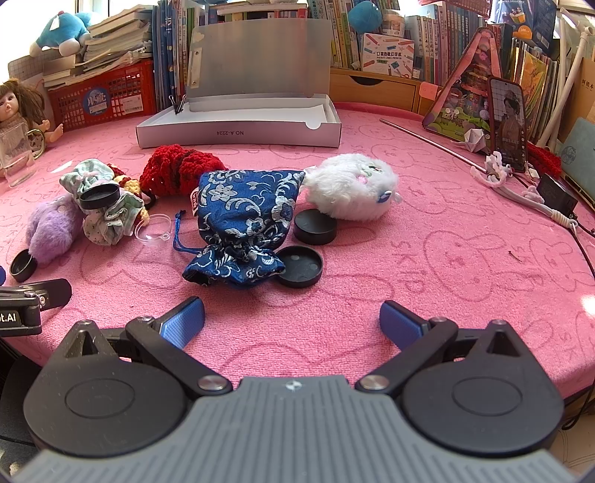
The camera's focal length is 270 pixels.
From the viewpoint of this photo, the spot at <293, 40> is 47.6 cm away.
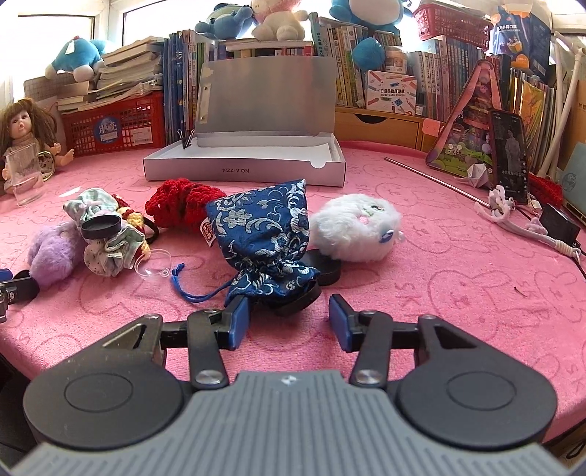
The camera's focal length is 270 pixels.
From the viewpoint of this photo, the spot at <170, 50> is 49.5 cm away.
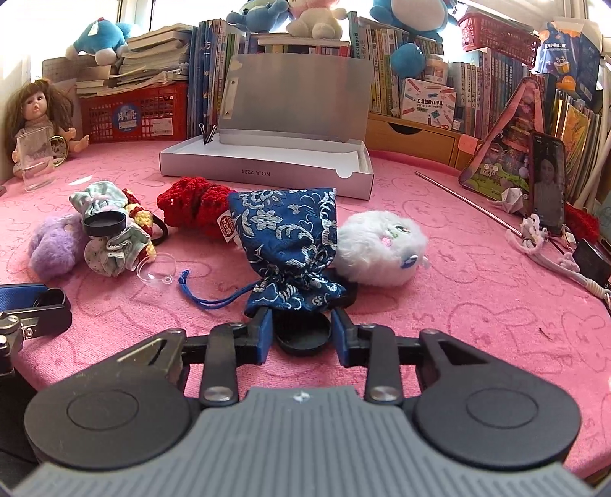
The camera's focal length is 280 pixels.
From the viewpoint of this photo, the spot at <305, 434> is 4.4 cm away.
